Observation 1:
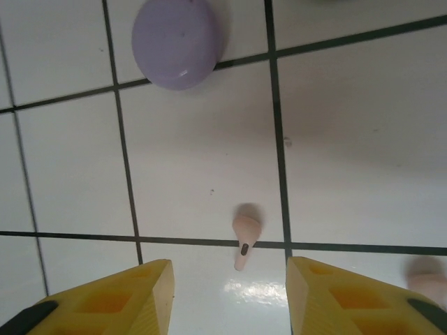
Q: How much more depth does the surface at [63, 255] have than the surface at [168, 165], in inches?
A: 1.8 inches
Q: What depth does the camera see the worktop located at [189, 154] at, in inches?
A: 6.4 inches
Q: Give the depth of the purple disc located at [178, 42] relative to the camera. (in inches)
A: 5.4 inches
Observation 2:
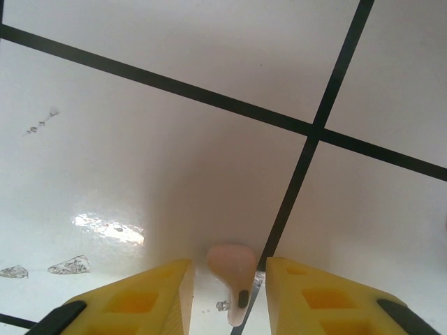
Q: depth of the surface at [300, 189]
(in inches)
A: 3.6 inches
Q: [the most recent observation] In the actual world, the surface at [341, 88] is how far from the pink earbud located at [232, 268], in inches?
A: 2.6 inches
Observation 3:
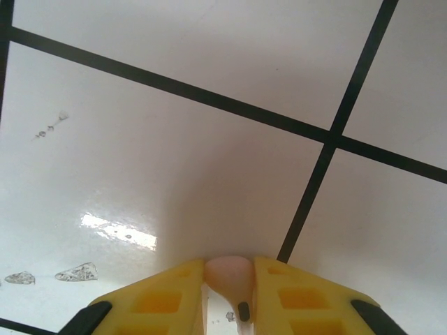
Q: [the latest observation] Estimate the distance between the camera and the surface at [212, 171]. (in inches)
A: 3.4 inches
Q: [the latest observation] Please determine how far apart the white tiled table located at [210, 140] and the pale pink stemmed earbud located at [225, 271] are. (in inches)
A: 1.7 inches
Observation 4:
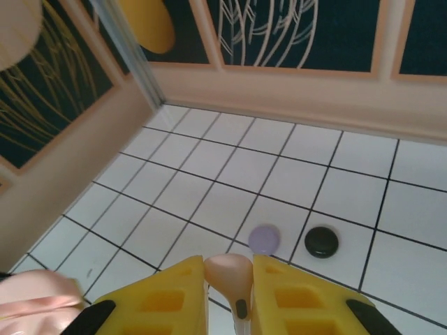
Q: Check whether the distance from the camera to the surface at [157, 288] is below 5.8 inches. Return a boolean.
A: True
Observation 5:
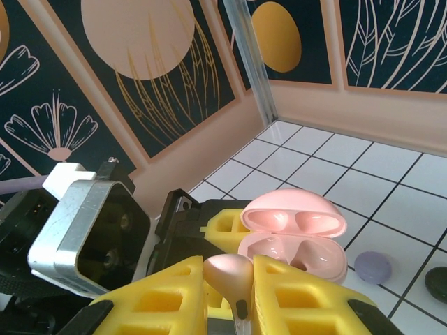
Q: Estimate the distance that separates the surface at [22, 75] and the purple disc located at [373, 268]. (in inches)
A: 27.2 inches
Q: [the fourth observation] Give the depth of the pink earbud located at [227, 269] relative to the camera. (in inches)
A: 3.4 inches
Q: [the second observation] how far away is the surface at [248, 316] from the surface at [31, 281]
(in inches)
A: 3.2 inches
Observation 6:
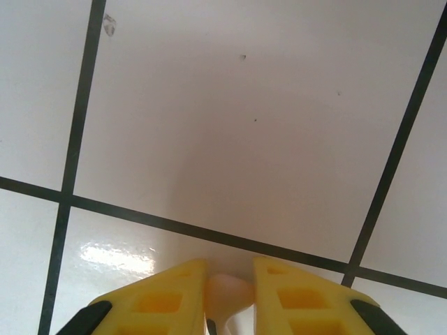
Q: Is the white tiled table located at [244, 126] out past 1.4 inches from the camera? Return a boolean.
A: True
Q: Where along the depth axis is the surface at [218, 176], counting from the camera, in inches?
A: 3.5 inches
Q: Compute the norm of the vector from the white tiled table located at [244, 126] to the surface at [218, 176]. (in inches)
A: 0.7 inches
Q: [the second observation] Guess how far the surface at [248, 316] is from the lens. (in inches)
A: 4.0 inches
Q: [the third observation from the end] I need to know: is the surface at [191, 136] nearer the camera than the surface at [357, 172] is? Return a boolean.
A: False
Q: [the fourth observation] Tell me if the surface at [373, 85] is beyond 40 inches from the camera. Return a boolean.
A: False
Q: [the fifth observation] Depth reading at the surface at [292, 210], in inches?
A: 4.9 inches
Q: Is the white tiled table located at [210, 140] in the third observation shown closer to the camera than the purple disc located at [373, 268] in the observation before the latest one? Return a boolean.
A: True
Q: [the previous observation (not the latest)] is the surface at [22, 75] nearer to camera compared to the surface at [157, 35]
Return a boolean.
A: True
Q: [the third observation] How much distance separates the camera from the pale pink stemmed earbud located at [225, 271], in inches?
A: 3.5 inches
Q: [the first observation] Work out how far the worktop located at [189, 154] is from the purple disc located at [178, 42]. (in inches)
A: 2.4 inches
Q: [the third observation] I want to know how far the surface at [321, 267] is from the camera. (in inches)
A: 3.7 inches
